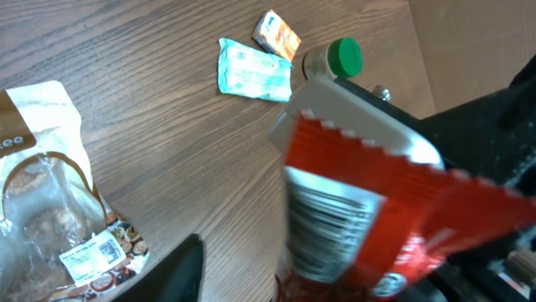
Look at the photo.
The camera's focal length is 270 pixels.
**Let me check the distance from the bottle at pixel (x=333, y=59) to the teal packet at pixel (x=254, y=71). [centimeters] Round it.**
14 cm

**Determine whether the teal packet is narrower than 14 cm.**
yes

**Sanity check: how long is the teal packet really in centimeters? Round it.**
11 cm

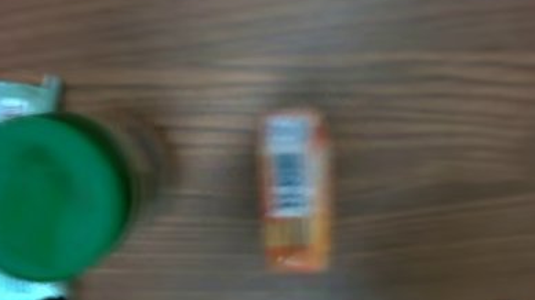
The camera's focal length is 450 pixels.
**Sanity check: how long is the orange box really in centimeters? Round it.**
7 cm

